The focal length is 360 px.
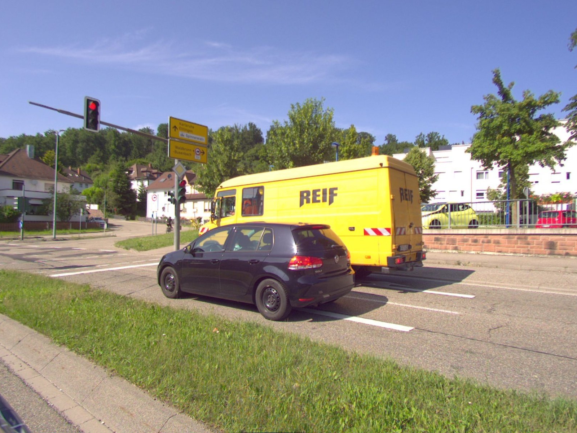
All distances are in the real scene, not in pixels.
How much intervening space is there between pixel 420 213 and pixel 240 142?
2447 centimetres

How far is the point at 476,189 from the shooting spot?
52.5 metres

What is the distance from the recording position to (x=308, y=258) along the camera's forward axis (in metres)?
5.00

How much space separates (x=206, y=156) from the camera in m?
18.6

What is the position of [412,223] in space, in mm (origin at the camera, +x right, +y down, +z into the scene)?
(2556, 135, 7544)

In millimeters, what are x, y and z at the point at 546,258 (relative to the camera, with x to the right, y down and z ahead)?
(8431, 1317, 12119)

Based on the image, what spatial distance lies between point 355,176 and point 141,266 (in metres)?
8.40

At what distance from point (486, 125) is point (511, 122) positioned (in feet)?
3.05

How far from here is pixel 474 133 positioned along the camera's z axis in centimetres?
1558

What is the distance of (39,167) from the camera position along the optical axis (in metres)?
53.6

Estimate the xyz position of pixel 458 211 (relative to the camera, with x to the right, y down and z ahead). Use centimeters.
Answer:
(789, -21, 1704)

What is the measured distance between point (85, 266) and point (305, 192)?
361 inches

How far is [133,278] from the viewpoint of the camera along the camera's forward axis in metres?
9.67

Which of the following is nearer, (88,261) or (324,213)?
(324,213)

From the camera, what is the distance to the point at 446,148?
2345 inches

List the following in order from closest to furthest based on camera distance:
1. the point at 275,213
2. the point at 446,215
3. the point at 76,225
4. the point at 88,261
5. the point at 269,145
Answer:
the point at 275,213 < the point at 88,261 < the point at 446,215 < the point at 269,145 < the point at 76,225

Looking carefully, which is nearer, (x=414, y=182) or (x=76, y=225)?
(x=414, y=182)

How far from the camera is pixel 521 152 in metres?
13.6

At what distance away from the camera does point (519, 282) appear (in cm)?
825

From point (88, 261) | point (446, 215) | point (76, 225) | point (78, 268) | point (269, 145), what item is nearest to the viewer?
point (78, 268)

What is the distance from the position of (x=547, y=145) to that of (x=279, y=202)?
1050 cm

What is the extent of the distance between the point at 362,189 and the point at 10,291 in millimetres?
7141

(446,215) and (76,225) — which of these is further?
(76,225)
